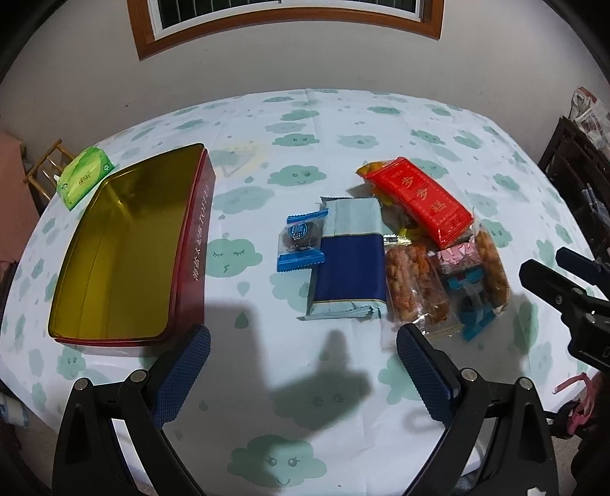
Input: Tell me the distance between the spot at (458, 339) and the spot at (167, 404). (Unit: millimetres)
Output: 206 millimetres
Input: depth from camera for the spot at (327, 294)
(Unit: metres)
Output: 0.173 metres
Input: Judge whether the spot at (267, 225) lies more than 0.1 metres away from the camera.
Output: Yes
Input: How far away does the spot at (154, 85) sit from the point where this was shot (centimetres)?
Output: 72.2 centimetres
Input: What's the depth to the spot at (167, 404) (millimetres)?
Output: 61 millimetres
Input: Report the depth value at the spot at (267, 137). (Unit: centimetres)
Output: 33.1 centimetres
